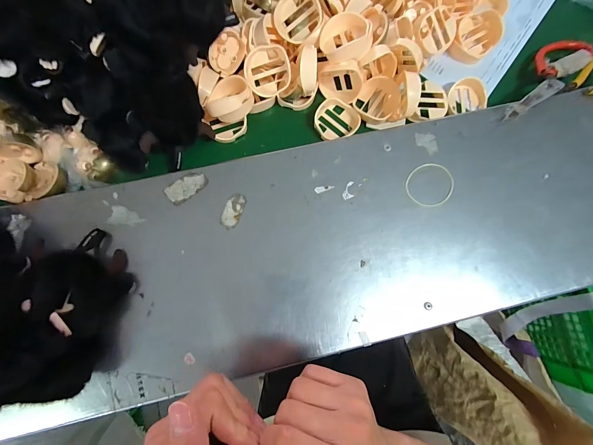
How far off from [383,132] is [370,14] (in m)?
0.14

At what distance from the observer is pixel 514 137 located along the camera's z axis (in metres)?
0.37

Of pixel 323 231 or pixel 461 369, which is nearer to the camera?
pixel 323 231

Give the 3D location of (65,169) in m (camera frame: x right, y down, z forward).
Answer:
(-0.274, -0.063, 0.329)

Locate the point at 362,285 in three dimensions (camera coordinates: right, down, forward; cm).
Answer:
(7.3, 7.0, 32.1)

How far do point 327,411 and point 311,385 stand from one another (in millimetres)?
21

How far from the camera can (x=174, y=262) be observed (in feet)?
1.02

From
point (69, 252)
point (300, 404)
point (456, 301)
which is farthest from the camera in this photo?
point (456, 301)

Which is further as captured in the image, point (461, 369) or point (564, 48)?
point (461, 369)

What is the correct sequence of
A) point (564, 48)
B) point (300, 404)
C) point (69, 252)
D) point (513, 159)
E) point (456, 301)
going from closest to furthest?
point (300, 404) < point (69, 252) < point (456, 301) < point (513, 159) < point (564, 48)

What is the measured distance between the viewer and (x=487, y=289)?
0.33 m

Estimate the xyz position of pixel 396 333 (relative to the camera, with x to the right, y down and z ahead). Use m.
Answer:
(0.108, 0.121, 0.314)

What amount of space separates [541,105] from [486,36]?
0.417ft

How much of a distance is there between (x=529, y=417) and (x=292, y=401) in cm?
54.8

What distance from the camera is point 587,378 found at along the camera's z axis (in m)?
0.57

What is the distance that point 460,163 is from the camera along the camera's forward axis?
14.31 inches

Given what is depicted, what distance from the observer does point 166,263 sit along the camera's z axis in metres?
0.31

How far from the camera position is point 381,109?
1.286ft

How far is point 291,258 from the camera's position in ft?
1.07

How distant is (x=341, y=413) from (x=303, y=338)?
0.11 meters

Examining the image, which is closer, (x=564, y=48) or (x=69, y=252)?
(x=69, y=252)

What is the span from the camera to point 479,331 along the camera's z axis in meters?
0.63

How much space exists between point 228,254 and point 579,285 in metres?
0.40
